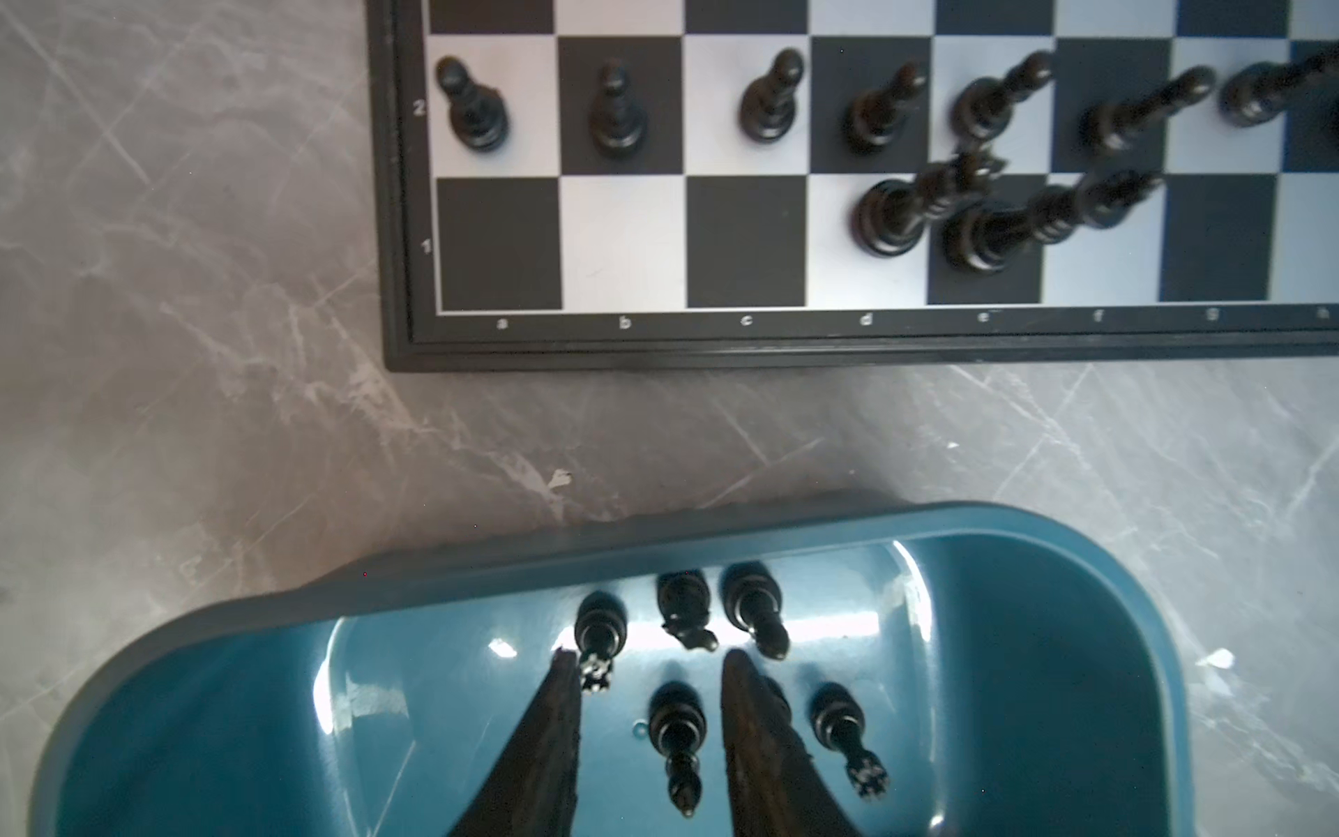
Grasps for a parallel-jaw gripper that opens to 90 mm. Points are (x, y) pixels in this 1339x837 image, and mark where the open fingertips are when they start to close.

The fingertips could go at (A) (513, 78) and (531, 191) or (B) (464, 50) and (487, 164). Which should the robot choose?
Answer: B

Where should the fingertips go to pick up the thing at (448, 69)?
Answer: [[414, 132], [534, 93]]

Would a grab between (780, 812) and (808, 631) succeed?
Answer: No

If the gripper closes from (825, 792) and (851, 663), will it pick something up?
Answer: Yes

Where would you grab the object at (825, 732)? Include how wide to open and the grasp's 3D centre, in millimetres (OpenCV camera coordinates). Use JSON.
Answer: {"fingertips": [[792, 757], [888, 695]], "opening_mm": 38, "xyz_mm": [63, 100, 159]}

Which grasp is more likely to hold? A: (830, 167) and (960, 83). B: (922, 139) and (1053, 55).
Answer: B

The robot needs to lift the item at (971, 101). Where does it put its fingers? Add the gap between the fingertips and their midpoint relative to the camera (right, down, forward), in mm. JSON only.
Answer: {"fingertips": [[926, 136], [1058, 74]], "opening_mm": 40, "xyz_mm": [94, -79, 130]}

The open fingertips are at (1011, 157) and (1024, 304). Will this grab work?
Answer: Yes

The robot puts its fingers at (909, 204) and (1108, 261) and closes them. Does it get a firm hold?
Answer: No

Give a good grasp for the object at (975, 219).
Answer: [[1006, 347], [1016, 113]]

